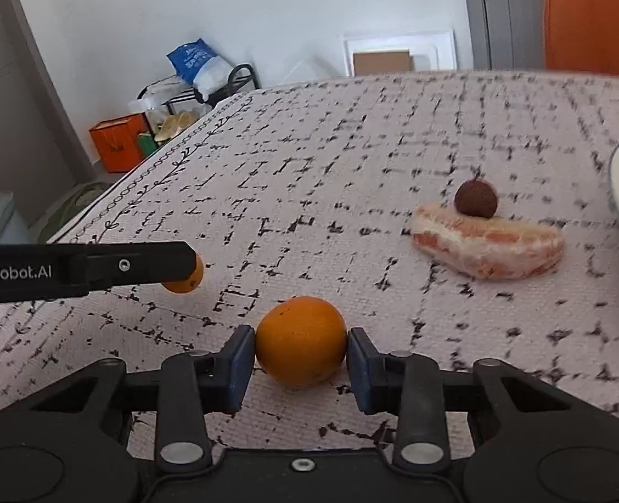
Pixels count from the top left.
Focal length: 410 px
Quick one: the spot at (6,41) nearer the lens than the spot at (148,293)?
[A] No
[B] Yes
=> [A] No
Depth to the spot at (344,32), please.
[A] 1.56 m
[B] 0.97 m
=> [A] 1.56 m
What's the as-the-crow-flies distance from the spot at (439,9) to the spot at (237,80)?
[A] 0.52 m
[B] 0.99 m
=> [B] 0.99 m
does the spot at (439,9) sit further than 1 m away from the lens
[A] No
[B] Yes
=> [B] Yes
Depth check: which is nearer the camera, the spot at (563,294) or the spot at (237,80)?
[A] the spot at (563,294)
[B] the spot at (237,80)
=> [A] the spot at (563,294)
